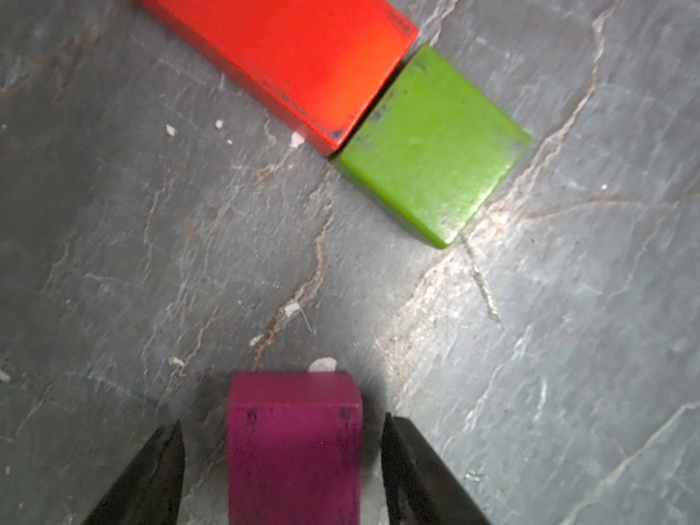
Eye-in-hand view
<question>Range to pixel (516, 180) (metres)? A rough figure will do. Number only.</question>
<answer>0.11</answer>
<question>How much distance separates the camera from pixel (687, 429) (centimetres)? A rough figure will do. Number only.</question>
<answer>13</answer>
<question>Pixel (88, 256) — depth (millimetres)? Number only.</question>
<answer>89</answer>
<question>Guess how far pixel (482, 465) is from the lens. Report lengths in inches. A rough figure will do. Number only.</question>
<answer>5</answer>
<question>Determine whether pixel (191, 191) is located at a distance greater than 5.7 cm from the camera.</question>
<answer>yes</answer>
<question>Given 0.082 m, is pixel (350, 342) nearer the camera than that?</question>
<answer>no</answer>
